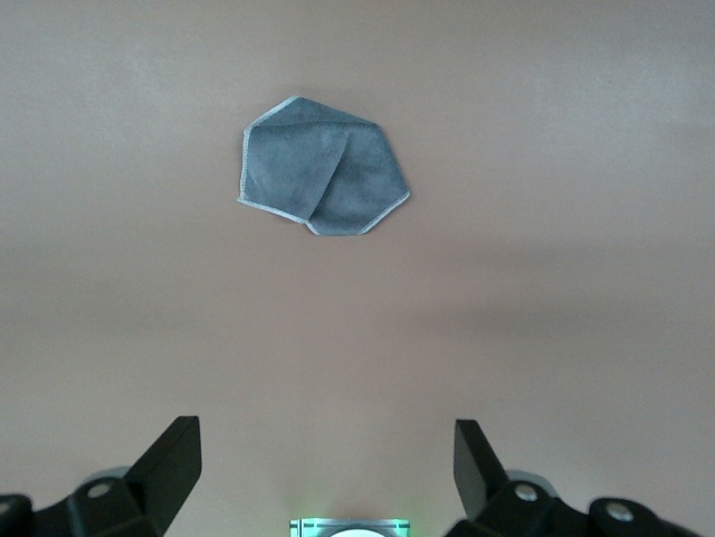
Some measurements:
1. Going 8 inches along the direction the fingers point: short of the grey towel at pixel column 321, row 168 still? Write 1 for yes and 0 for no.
1
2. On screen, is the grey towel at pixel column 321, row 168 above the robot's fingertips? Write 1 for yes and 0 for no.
1.
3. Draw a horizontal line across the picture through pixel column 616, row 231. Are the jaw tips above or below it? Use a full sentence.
In the picture, the jaw tips are below pixel column 616, row 231.
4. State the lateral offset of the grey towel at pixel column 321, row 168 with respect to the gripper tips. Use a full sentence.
The side offset from the fingertips to the grey towel at pixel column 321, row 168 works out to 1.3 inches left.
